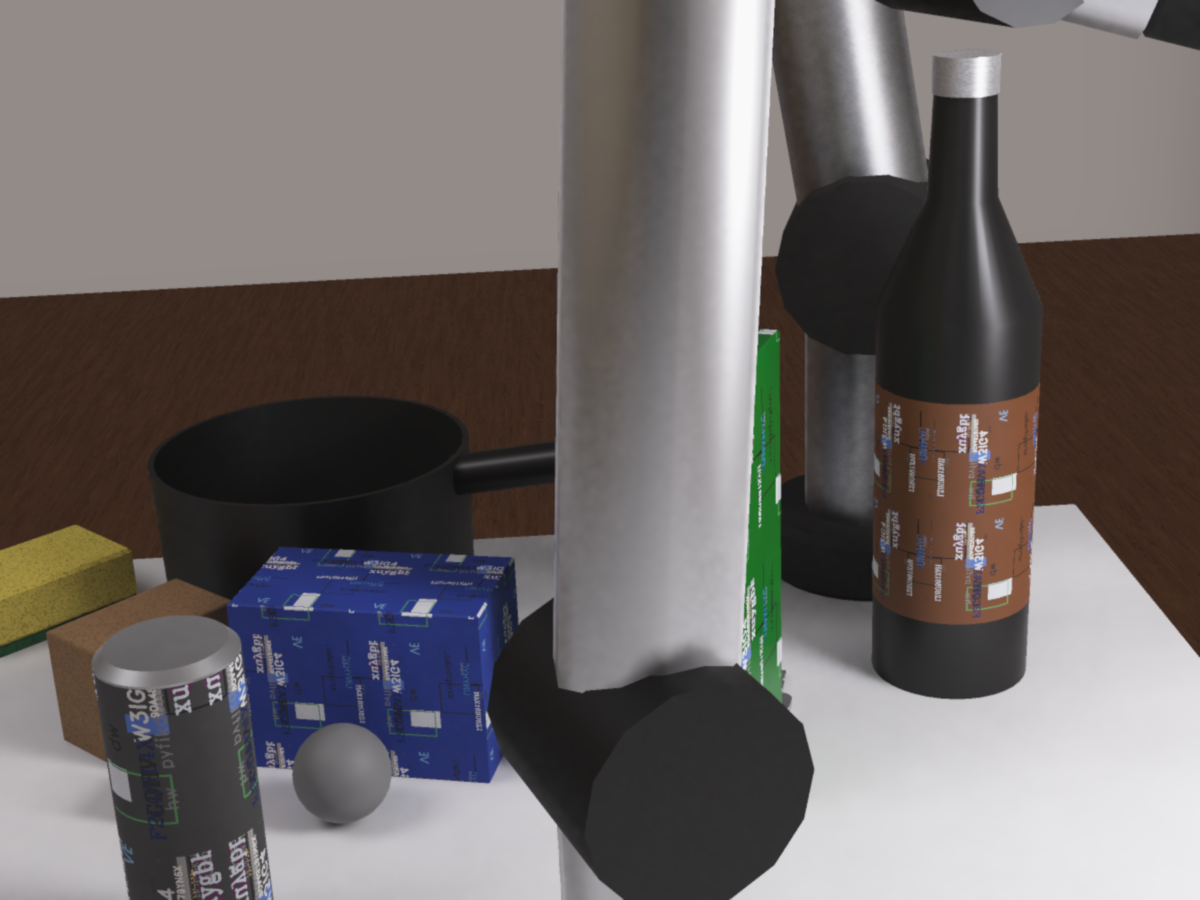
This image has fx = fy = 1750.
Query: Depth reading at the box seen at <377, 654>? Reply in plain English.
Result: Maybe 77.6 cm.
Query: In this picture, how far from the camera is the ball seen at <342, 773>? Reply in plain English.
Result: Approximately 74.0 cm.
Query: need distance the ball seen at <342, 773> to the box seen at <377, 654>
Reply in plain English.
Result: Around 5.9 cm.
Query: Work out how far the bottle seen at <956, 415> is from the camera's viewpoint. Reply in plain English.
Result: It's roughly 79.3 cm from the lens.
Query: Does the camera see pixel <659, 450> at a greater distance than pixel <347, 468>? Reply YES or NO.
Result: NO
Query: Estimate depth: pixel <823, 305>. Reply in plain English.
Result: 90.3 cm from the camera.
Query: depth from camera for pixel <908, 743>
Reply in plain English.
Result: 80.6 cm, roughly.
